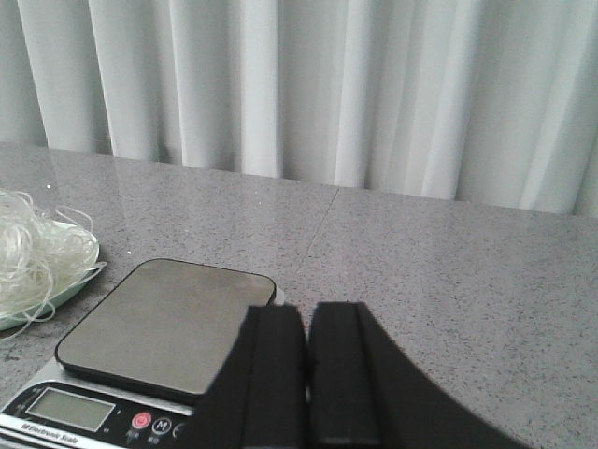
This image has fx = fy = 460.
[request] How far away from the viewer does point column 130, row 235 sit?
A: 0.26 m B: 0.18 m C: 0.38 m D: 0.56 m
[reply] D
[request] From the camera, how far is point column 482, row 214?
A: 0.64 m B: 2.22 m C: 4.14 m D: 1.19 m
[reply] A
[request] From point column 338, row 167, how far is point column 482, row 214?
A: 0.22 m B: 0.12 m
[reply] A
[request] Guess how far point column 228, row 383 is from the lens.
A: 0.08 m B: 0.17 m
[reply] A
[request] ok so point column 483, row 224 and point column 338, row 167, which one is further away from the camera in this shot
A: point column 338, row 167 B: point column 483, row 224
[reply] A
